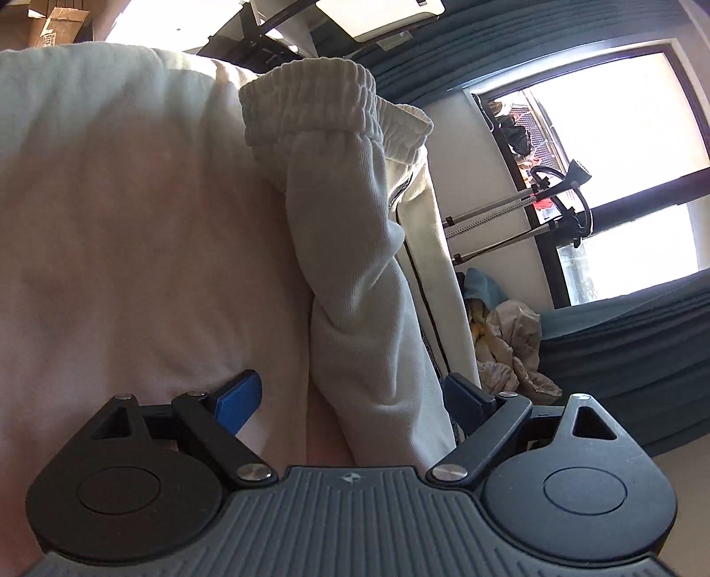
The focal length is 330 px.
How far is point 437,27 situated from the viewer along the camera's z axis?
1.167 meters

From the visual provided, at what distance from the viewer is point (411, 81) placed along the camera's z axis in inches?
51.86

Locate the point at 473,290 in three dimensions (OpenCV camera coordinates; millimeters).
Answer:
(515, -27, 1339)

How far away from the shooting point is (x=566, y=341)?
141.7 cm

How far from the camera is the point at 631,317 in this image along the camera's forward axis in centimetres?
121.5

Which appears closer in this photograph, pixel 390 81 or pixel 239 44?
pixel 239 44

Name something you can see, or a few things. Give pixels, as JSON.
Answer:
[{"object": "ribbed waistband", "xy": [315, 101]}, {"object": "metal stand", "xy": [509, 207]}, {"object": "bright window", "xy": [621, 177]}, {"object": "bed", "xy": [111, 221]}, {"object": "white trousers", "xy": [355, 275]}]

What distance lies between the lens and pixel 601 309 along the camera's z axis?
127.8 centimetres

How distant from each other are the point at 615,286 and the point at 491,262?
78.5 centimetres

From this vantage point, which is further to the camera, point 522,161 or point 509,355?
point 522,161

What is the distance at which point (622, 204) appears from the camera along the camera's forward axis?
4.104ft

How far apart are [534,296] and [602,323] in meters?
0.405

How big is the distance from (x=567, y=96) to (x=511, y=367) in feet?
4.746

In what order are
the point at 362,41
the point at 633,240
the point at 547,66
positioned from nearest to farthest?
the point at 362,41
the point at 547,66
the point at 633,240

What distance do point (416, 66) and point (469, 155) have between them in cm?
50.4

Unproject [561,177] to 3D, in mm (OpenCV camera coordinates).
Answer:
(828, -467, 1057)

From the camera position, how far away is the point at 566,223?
3.434 feet

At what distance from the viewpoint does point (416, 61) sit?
1.271m
